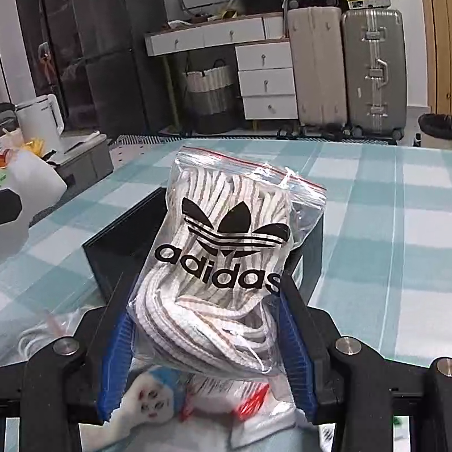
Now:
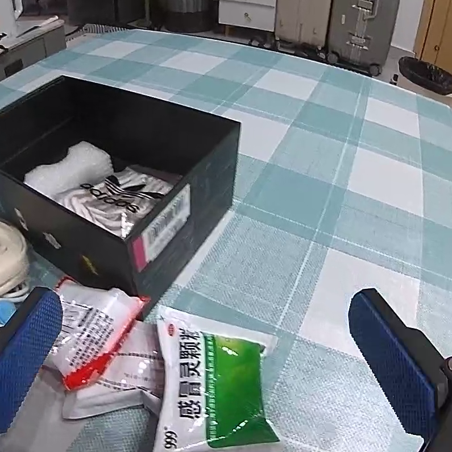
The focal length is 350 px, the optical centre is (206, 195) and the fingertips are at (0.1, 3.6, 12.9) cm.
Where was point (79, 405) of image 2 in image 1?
[247, 432]
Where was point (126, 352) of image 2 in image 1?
[272, 391]
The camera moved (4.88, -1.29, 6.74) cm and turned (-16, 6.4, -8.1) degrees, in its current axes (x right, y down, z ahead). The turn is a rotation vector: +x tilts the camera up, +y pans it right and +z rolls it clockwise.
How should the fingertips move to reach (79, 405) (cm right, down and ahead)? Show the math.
Same point in image 1: (247, 432)
Lens distortion: too large to triangulate
Depth ≈ 13.8 cm
Right of the camera ≈ -6.1 cm
Down from the camera ≈ 10.1 cm
Offset = (right, down, depth) − fingertips = (-6.1, 10.1, 13.8) − (0.1, 3.6, 12.9) = (-6.2, 6.5, 0.9) cm
Is that point where the fingertips would close? no
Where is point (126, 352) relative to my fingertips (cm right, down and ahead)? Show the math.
Same point in image 1: (272, 391)
Lens distortion: too large to triangulate
Depth ≈ 16.7 cm
Right of the camera ≈ -4.2 cm
Down from the camera ≈ 8.2 cm
Offset = (right, down, depth) − fingertips = (-4.2, 8.2, 16.7) − (0.1, 3.6, 12.9) = (-4.3, 4.6, 3.8) cm
Is that point where the fingertips would close? no
